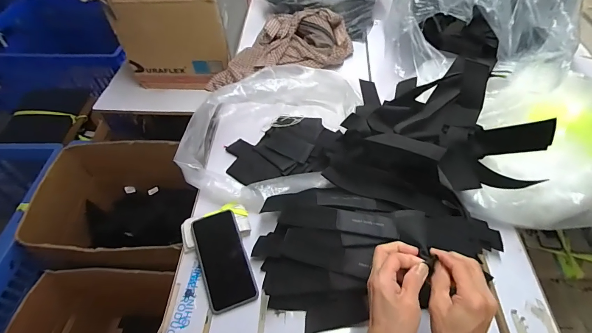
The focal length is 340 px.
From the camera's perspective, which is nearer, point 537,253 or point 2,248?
point 2,248

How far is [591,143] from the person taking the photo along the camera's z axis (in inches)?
21.74

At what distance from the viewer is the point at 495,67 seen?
0.666 m

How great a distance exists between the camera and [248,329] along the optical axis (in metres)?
0.522

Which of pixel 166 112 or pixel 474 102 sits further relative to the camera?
pixel 166 112

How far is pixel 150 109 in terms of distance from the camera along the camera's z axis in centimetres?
105.5

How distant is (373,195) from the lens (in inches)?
23.91

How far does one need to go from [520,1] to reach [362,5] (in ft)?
1.341

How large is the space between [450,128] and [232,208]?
1.380ft

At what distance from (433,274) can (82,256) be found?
104.2 cm

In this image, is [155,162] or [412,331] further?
[155,162]

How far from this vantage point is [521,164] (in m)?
0.573

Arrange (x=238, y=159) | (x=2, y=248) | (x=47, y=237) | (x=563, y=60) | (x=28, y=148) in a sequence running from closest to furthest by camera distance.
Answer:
(x=563, y=60) → (x=238, y=159) → (x=2, y=248) → (x=47, y=237) → (x=28, y=148)

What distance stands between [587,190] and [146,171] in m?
1.319

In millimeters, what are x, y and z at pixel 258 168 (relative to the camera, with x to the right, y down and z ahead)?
(-79, 5, 717)

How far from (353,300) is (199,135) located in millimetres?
415

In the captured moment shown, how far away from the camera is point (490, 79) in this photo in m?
0.646

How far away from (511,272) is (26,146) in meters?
1.516

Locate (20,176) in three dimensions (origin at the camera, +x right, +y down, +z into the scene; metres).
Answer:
(-1.056, 0.040, 1.288)

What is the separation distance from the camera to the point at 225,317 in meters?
0.533

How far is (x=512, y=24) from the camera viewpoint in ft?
2.416

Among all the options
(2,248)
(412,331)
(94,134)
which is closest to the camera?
(412,331)

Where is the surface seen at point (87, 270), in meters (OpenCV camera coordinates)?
(-0.581, 0.291, 0.937)
